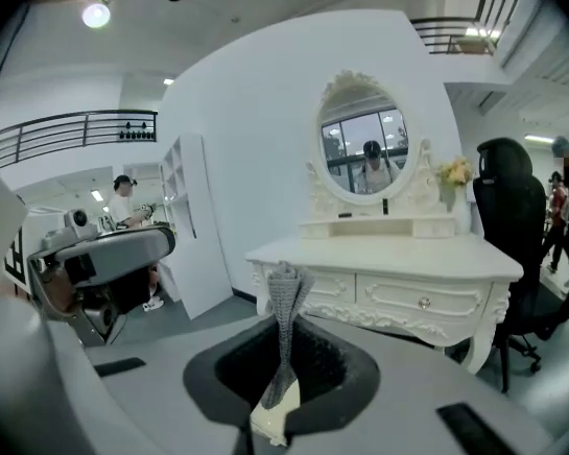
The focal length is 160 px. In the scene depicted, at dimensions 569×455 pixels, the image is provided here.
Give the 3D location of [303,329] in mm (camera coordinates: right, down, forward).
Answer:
(11, 62, 85)

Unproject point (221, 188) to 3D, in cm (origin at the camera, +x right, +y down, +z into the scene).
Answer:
(-59.0, -37.3, 143.2)

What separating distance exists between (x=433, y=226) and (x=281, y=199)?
2.761 ft

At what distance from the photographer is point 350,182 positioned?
766mm

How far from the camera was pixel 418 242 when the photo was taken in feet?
1.454

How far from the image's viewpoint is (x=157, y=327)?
47.97 inches

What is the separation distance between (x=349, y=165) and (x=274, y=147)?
50.8cm

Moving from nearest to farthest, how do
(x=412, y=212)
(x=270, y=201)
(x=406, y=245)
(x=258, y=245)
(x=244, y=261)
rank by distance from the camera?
(x=406, y=245) → (x=412, y=212) → (x=270, y=201) → (x=258, y=245) → (x=244, y=261)

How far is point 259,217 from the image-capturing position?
1.206 meters

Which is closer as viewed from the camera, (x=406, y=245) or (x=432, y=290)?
(x=432, y=290)

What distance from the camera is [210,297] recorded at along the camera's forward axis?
5.010ft

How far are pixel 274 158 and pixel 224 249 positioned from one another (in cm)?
108.7

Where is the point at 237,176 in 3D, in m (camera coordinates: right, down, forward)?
(-0.390, -0.422, 1.270)

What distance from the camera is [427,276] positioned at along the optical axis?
279mm

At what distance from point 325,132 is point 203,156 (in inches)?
52.38

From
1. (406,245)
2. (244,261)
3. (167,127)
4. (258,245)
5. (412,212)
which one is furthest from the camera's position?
(167,127)

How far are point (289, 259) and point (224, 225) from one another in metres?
1.174

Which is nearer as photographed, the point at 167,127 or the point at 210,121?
the point at 210,121

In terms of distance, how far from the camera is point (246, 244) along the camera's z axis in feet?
4.508

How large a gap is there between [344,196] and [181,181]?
1.638m

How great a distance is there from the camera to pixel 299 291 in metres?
0.102

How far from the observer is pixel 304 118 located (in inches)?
32.43
